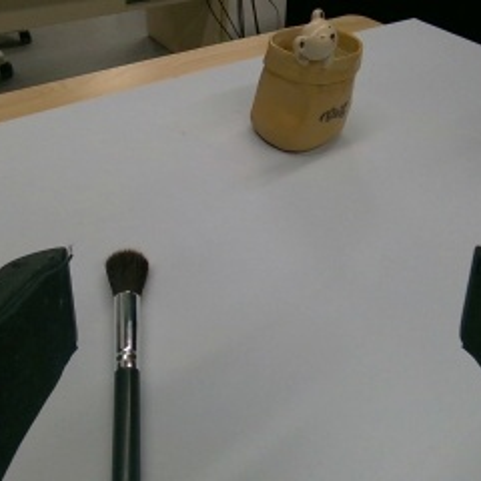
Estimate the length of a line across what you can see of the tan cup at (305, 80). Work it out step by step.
Real size ~ 7.3 cm
Endpoints: (263, 70), (352, 92)
Size in the image = sqrt((352 - 263)**2 + (92 - 70)**2) = 92 px
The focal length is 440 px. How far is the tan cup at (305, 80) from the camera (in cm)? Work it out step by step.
Depth = focal length * real size / size in the image = 440 * 7.3 / 92 = 34.9 cm
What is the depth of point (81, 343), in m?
0.23
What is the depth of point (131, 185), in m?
0.32
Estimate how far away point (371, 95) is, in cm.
44.8
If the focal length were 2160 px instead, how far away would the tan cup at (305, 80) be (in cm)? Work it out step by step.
Depth = focal length * real size / size in the image = 2160 * 7.3 / 92 = 171.4 cm
